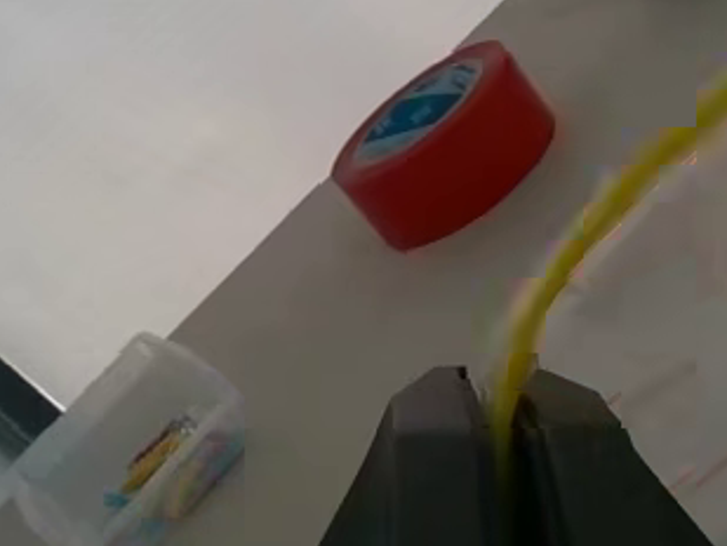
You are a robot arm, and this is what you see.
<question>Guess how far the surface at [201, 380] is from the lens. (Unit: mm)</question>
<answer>About 492 mm.</answer>
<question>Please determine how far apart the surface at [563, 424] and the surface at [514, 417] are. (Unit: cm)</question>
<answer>It's about 0.6 cm.</answer>
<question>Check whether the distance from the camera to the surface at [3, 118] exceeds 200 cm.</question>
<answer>No</answer>
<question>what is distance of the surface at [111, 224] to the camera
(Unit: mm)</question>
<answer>Around 878 mm.</answer>
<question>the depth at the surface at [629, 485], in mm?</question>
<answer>The camera is 71 mm from the surface at [629, 485].</answer>
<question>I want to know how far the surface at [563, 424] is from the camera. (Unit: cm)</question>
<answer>7.7 cm or so.</answer>
